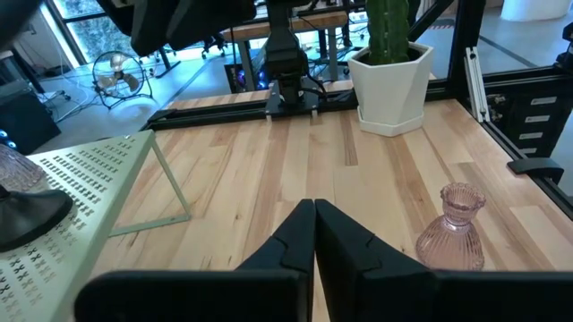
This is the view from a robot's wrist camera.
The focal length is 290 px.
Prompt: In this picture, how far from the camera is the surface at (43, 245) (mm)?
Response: 242 mm, roughly.

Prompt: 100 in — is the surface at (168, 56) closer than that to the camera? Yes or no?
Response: no

